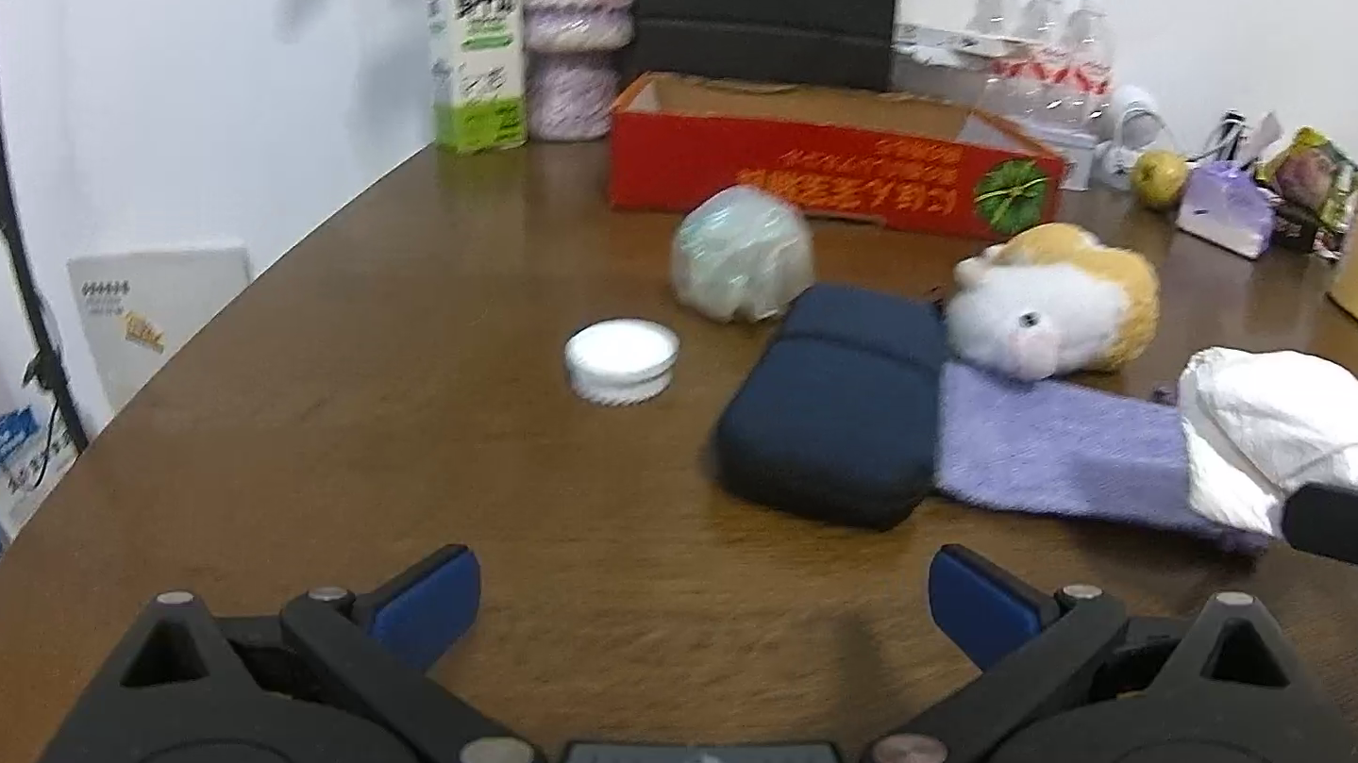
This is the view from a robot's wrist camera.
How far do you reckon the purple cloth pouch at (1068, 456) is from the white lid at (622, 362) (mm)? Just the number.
178
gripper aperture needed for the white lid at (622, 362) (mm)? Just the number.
44
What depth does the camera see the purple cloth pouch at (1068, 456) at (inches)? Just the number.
9.7
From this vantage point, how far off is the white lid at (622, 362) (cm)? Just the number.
27.3
